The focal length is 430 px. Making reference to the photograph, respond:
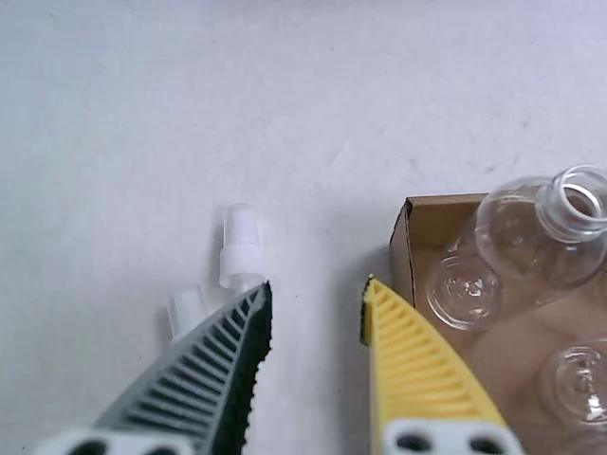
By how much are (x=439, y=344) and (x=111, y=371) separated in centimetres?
16.1

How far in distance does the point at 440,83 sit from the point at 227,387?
236mm

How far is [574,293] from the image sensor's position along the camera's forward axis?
0.683 feet

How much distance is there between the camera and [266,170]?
0.813ft

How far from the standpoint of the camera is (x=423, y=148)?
9.87 inches

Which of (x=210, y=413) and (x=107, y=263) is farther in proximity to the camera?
(x=107, y=263)

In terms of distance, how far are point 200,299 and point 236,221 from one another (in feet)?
0.14

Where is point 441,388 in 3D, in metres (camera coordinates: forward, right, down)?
(0.099, 0.034, 0.038)

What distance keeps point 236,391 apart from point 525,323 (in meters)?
0.16

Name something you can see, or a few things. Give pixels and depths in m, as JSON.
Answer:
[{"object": "bottles", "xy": [541, 228], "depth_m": 0.131}]

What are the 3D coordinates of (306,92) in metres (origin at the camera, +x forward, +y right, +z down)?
(0.268, 0.009, -0.081)

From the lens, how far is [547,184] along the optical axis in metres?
0.13

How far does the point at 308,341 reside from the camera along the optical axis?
21.2cm

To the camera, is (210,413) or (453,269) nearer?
(210,413)

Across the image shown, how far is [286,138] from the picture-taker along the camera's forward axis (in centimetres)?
25.6

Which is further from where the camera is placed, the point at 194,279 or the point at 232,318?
the point at 194,279

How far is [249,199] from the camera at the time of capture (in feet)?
0.79

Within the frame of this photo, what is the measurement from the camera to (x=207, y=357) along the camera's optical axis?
10.0 cm
